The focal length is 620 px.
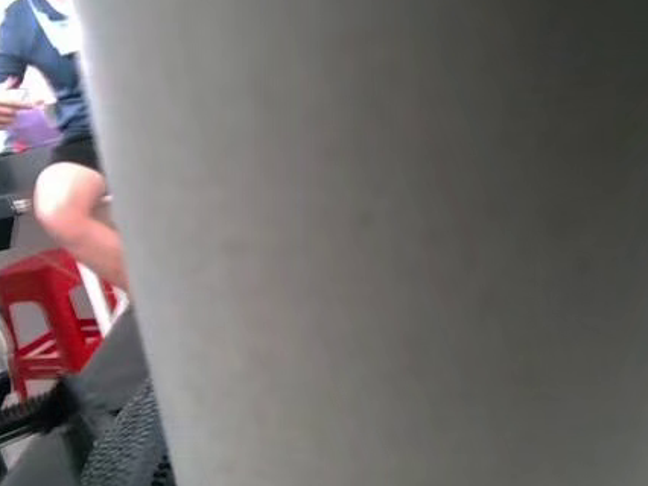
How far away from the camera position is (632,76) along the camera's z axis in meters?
0.043

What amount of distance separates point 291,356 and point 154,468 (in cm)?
2.5

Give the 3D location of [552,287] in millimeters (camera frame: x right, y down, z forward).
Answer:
(18, 3, 48)

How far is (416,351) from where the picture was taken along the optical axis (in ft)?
0.168

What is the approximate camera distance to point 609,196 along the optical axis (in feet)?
0.149

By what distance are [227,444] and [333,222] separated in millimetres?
27

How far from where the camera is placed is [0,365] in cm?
22.0

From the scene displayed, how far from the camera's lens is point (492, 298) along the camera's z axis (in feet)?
0.160

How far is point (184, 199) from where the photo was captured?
0.053 m

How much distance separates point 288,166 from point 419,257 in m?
0.012

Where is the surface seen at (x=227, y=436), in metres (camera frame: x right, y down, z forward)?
(-0.009, 0.019, 0.061)

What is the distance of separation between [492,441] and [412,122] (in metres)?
0.029

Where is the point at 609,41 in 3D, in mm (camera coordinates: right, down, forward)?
(20, -14, 42)

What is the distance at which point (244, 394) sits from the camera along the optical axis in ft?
0.190

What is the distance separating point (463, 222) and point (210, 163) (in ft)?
0.068

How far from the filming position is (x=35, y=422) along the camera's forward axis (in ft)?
0.814

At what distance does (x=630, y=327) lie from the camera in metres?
0.050
